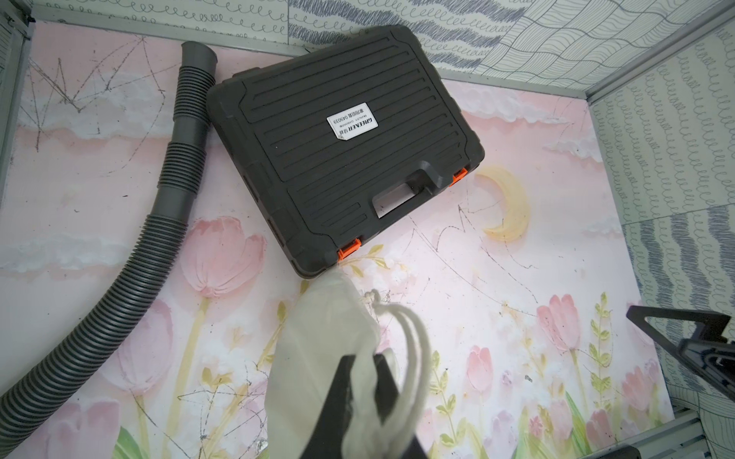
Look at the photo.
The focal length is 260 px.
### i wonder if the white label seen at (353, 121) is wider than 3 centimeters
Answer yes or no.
yes

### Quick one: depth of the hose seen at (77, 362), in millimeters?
276

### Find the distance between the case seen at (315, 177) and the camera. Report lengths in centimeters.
34.9

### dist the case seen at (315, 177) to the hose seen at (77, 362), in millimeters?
321

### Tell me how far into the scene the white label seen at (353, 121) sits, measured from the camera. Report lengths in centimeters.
38.6

